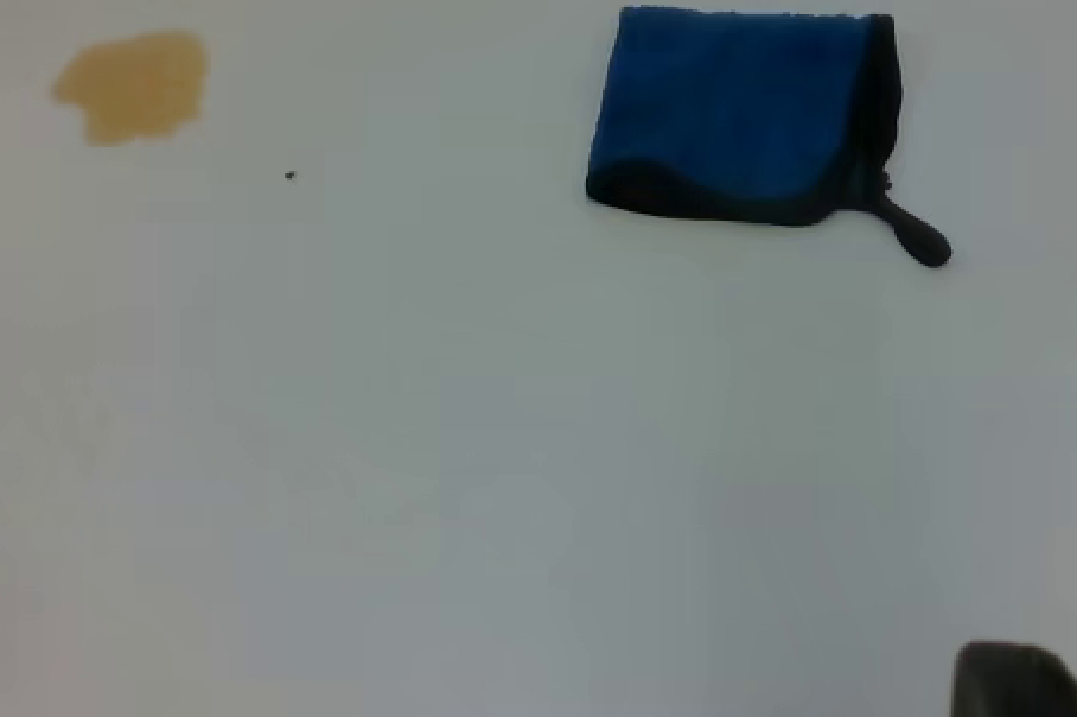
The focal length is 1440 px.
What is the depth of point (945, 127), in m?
0.61
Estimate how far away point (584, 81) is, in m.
0.63
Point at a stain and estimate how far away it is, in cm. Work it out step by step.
Position in the image: (134, 86)
Endpoints: (59, 100), (204, 77)
Size in the image = √((204 − 59)² + (100 − 77)²) = 147 px
Actual size ≈ 6.1 cm
Depth = focal length × actual size ÷ size in the image = 1440 × 6.1 ÷ 147 = 59.8 cm
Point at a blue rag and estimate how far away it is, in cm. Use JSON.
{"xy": [741, 117], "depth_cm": 60.6}
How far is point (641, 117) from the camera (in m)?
0.61
